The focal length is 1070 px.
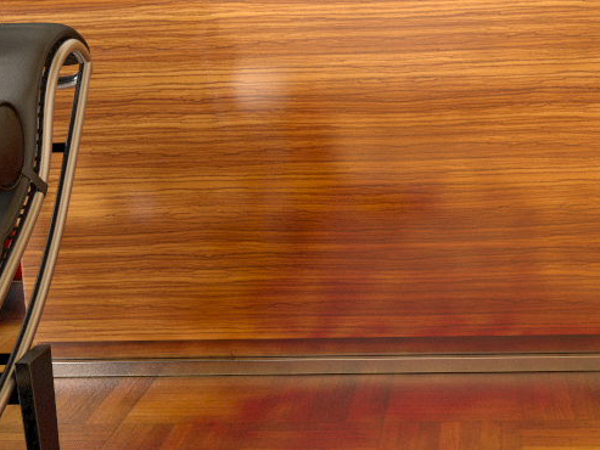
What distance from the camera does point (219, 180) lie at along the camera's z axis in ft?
7.50

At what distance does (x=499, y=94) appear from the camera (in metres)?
2.15

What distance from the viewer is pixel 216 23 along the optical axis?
2207 millimetres

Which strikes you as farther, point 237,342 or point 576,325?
point 237,342

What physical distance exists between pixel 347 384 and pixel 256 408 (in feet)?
0.68

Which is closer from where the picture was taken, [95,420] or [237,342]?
[95,420]

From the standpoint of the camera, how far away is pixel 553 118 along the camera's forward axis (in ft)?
7.02

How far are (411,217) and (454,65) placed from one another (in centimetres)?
33

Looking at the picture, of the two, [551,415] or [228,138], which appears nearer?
[551,415]

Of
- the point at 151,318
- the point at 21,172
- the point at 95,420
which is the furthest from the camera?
the point at 151,318

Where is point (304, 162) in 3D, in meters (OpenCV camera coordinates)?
(0.01, -0.13, 2.25)

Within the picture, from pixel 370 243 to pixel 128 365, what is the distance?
1.99 feet

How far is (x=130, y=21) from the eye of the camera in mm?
2236

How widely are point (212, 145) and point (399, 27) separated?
0.46 metres

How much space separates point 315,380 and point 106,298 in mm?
485

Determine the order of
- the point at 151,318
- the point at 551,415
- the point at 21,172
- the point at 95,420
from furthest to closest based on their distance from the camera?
the point at 151,318 → the point at 95,420 → the point at 551,415 → the point at 21,172

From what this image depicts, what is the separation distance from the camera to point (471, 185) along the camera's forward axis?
7.22ft

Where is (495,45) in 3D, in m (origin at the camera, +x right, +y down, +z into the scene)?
(0.39, -0.36, 2.12)

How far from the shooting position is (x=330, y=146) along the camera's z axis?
87.8 inches

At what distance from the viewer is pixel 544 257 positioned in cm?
221

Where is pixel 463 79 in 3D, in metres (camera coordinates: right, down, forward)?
(0.33, -0.29, 2.15)

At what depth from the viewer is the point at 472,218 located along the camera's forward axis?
2.22 meters

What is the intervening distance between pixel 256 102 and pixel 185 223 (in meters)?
0.30
